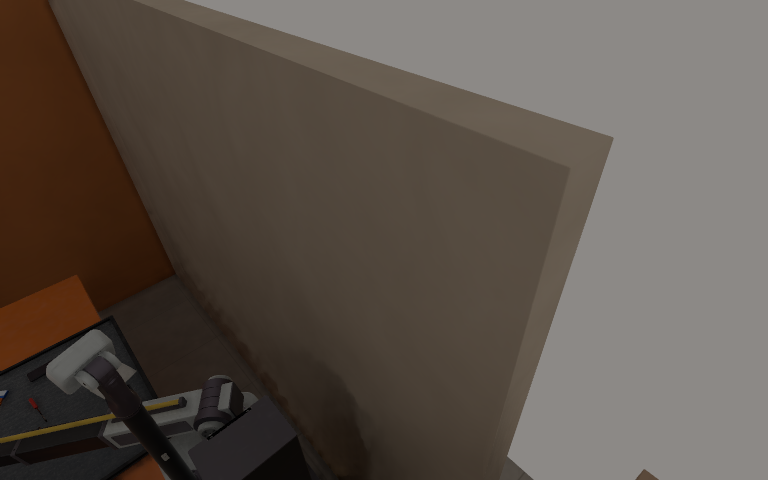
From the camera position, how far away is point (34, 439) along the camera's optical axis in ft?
4.399

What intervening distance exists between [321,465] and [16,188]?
7.938ft

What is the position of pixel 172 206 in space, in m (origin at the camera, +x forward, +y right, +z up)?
(2.303, -1.132, 0.179)

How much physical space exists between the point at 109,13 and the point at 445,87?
4.869 feet

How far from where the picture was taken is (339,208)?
892 mm

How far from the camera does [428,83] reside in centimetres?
66.4

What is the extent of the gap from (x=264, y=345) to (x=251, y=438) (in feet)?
3.304

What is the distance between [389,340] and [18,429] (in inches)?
69.66

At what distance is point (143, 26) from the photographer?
1.304 metres

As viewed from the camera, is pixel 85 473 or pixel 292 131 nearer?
pixel 292 131

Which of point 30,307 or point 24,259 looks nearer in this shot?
point 30,307

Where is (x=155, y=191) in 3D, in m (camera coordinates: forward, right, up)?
(2.491, -1.322, 0.281)

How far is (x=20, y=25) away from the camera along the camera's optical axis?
7.421 feet

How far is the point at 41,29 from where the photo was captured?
232.5 cm

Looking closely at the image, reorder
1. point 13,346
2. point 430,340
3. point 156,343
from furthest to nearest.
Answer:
point 156,343 → point 13,346 → point 430,340

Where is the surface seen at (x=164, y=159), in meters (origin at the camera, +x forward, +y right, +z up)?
(1.926, -0.982, 0.360)

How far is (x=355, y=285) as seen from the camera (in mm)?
1007

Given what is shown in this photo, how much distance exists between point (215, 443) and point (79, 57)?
7.552 feet

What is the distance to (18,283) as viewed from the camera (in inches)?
110.62

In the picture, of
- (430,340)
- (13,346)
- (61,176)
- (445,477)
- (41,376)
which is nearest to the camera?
(430,340)

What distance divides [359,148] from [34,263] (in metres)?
3.079

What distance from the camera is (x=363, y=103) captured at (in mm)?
674
